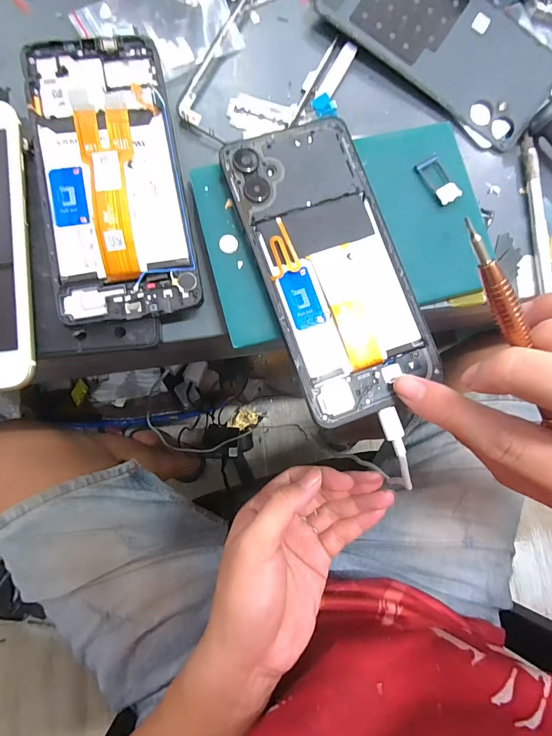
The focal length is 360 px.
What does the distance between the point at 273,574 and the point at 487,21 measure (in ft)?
1.287

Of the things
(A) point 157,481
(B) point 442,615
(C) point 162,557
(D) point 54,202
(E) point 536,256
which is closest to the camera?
(D) point 54,202

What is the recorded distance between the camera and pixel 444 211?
215 mm

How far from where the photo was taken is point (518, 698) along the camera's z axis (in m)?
0.243

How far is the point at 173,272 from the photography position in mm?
191

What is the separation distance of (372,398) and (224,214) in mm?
132

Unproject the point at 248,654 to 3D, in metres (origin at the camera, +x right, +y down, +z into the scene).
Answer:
(-0.017, 0.182, 0.228)

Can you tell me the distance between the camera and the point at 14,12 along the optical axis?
22.3cm

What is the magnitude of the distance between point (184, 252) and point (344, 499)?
0.211 m

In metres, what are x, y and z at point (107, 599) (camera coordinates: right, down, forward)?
(-0.174, 0.239, 0.370)

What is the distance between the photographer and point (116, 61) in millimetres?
205

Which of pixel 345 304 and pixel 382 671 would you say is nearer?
pixel 345 304

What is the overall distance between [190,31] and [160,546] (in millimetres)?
455

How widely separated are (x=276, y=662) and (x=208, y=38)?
40.8cm

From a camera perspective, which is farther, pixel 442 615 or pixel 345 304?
pixel 442 615

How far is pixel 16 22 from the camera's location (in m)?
0.221

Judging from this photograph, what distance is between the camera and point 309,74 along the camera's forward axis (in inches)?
9.20

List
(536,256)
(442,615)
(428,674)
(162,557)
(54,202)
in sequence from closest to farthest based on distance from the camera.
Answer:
(54,202), (536,256), (428,674), (442,615), (162,557)

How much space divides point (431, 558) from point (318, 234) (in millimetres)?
395

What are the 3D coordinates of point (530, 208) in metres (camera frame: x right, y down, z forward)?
(0.169, -0.106, 0.237)

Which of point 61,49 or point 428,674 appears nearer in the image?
point 61,49

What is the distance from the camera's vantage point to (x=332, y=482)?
0.262m

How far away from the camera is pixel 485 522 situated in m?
0.411
